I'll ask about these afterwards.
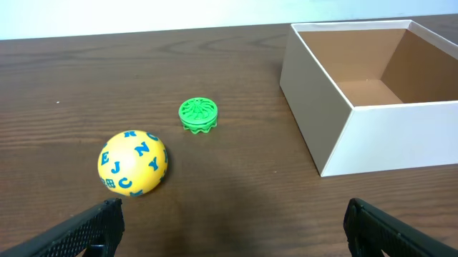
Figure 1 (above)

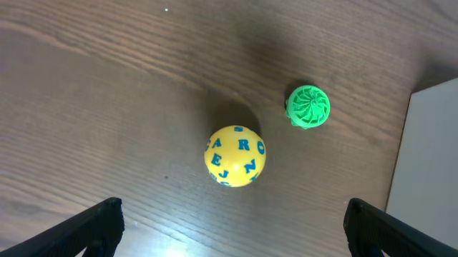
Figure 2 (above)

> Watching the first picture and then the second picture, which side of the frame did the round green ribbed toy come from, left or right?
Left
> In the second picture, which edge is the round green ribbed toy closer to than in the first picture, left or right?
Right
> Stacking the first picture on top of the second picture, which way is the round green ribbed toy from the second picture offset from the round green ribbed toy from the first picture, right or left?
Right
